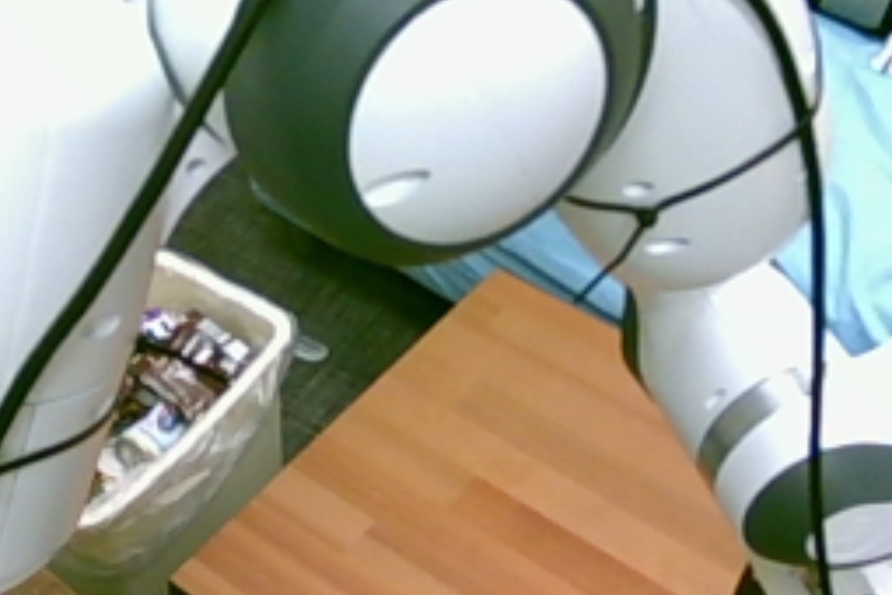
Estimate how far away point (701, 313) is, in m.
0.684
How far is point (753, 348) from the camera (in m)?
0.661
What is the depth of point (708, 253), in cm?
47.7
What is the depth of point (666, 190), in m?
0.458
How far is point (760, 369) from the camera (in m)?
0.652
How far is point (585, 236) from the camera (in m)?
0.491
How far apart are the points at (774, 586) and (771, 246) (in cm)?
39.7
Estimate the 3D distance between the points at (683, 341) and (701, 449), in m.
0.055
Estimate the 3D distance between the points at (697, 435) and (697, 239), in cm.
22.1
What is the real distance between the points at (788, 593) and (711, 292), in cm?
22.7
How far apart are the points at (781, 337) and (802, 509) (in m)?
0.087
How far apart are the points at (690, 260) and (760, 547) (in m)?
0.224
